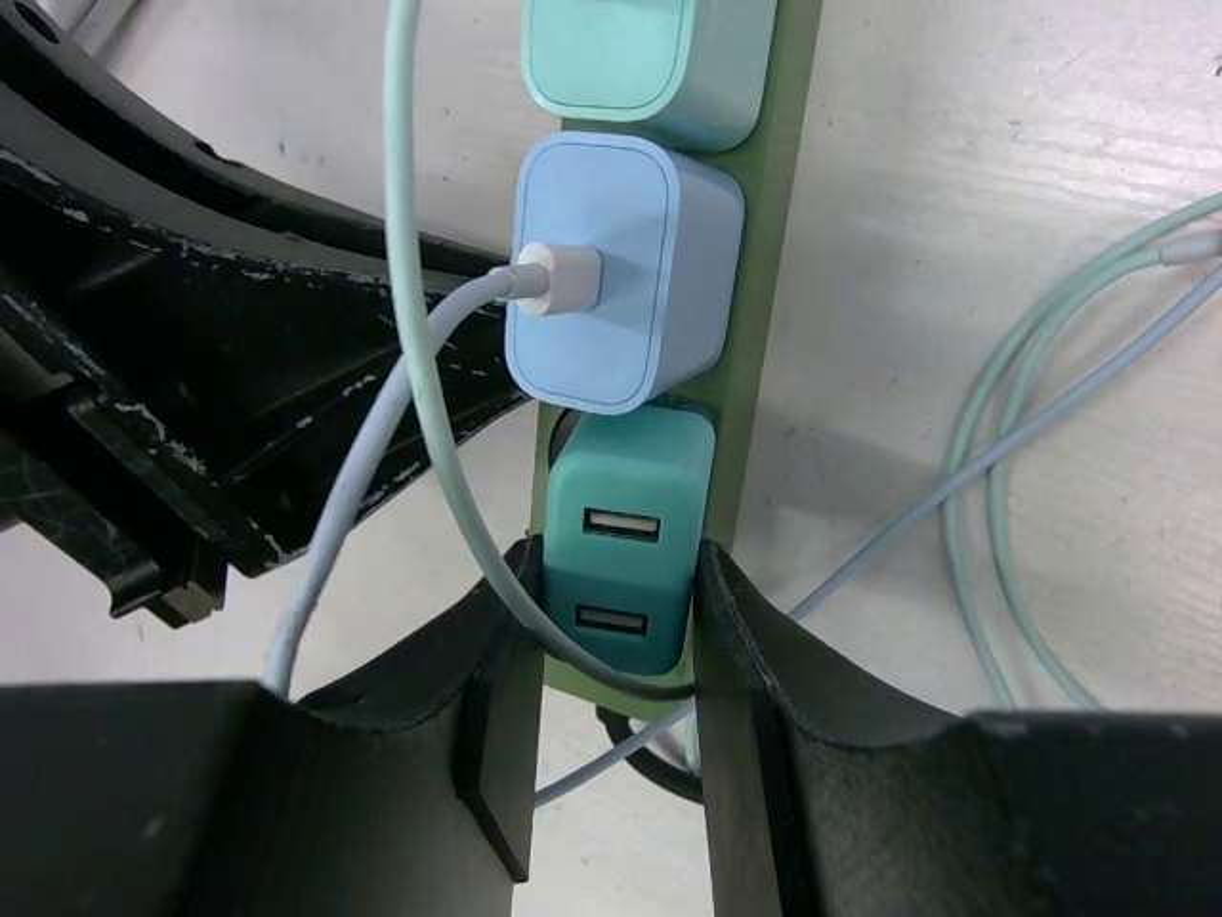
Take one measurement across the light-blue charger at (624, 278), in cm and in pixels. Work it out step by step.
Real size: about 4.3 cm
Endpoints: (613, 412), (636, 138)
Size in pixels = sqrt((636 - 613)^2 + (412 - 138)^2) = 275 px
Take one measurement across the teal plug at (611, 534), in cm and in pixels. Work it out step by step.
Real size: about 2.6 cm
Endpoints: (547, 524), (697, 548)
Size in pixels = sqrt((697 - 547)^2 + (548 - 524)^2) = 152 px
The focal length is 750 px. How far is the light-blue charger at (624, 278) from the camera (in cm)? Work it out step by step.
Depth = focal length * real size / size in pixels = 750 * 4.3 / 275 = 11.7 cm
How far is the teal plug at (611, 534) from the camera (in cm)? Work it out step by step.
Depth = focal length * real size / size in pixels = 750 * 2.6 / 152 = 12.8 cm
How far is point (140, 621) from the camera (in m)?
0.364
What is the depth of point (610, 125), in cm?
12.5
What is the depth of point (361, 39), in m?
0.217
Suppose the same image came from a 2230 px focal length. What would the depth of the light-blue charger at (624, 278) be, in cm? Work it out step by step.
Depth = focal length * real size / size in pixels = 2230 * 4.3 / 275 = 34.9 cm
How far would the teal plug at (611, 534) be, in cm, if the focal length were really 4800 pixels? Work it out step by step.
Depth = focal length * real size / size in pixels = 4800 * 2.6 / 152 = 82.1 cm
